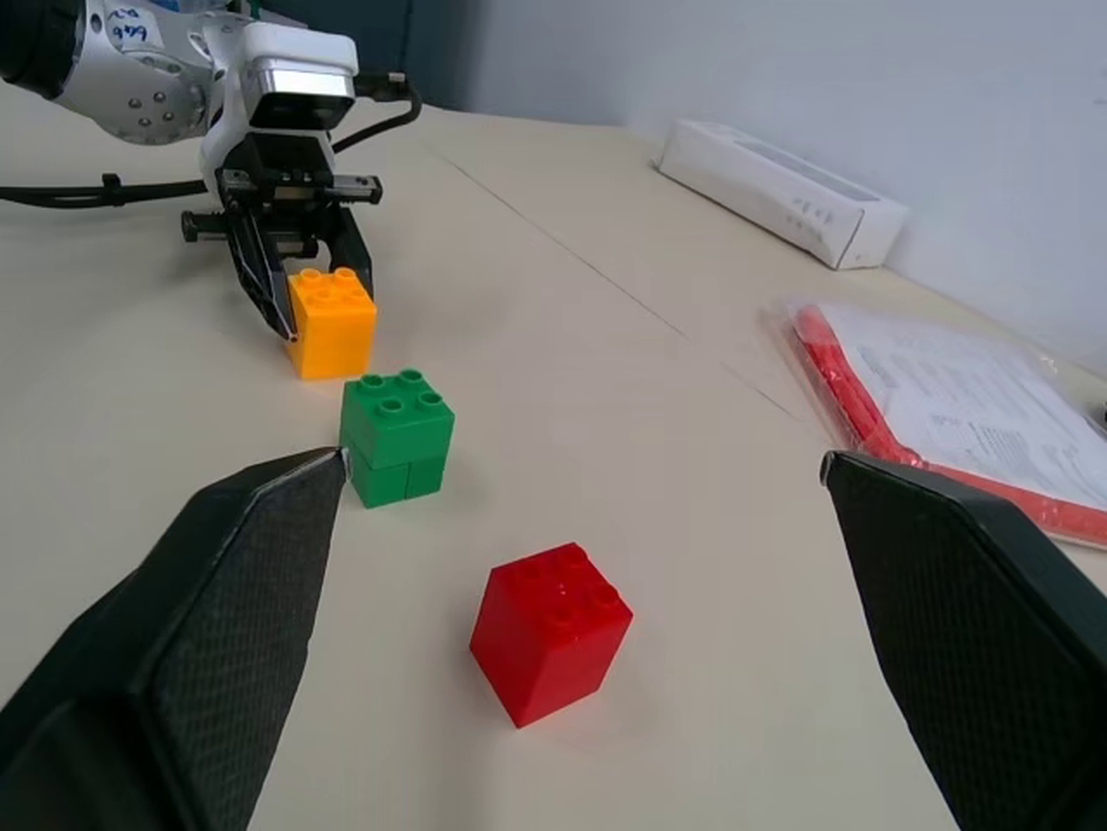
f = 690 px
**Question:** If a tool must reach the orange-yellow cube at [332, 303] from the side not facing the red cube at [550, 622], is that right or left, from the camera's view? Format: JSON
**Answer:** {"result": "left"}

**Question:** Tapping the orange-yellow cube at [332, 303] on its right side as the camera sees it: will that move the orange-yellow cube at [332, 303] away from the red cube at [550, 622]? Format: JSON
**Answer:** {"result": "yes"}

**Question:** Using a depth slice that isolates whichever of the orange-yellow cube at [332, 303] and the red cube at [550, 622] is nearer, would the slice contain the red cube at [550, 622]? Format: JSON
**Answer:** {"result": "yes"}

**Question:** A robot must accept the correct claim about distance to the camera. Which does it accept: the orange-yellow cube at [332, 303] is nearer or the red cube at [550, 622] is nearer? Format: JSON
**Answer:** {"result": "the red cube is nearer"}

